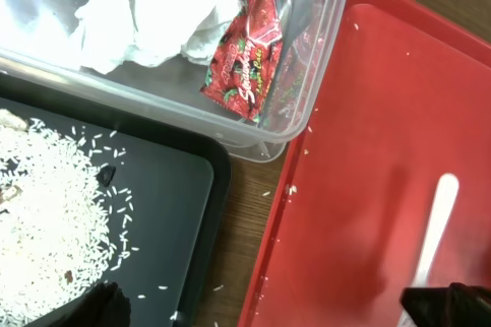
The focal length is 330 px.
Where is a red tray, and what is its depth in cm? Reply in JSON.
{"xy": [435, 107], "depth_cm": 34.6}
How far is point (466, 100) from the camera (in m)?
0.359
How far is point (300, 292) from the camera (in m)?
0.294
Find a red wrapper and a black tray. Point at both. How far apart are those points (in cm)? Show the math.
Red wrapper: at (246, 56), depth ≈ 27.2 cm
Black tray: at (176, 171), depth ≈ 26.7 cm
Difference across the image ≈ 11.0 cm
Depth difference = 27.2 - 26.7 = 0.5 cm
Straight-line distance = sqrt(difference across the image^2 + depth difference^2) = sqrt(11.0^2 + 0.5^2) = 11.0 cm
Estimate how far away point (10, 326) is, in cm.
22.9
